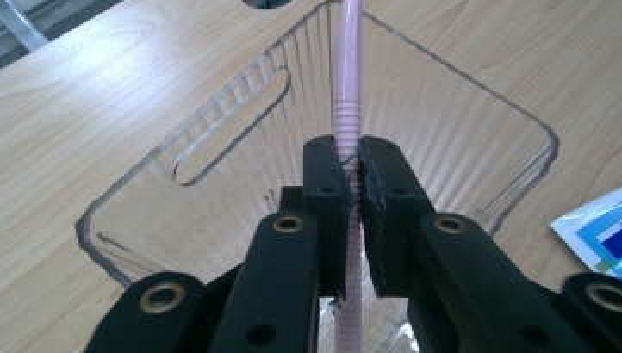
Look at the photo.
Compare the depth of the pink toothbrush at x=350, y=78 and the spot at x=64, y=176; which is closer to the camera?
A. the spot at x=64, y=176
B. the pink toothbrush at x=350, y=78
B. the pink toothbrush at x=350, y=78
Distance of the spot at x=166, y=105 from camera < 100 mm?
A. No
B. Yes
A. No
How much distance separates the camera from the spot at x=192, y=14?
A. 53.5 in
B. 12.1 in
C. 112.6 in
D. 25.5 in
B. 12.1 in
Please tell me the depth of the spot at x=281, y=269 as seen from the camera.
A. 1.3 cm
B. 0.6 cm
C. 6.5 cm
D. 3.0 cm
C. 6.5 cm
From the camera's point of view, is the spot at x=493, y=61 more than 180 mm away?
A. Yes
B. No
A. Yes
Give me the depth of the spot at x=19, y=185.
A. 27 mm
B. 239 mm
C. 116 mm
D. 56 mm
B. 239 mm
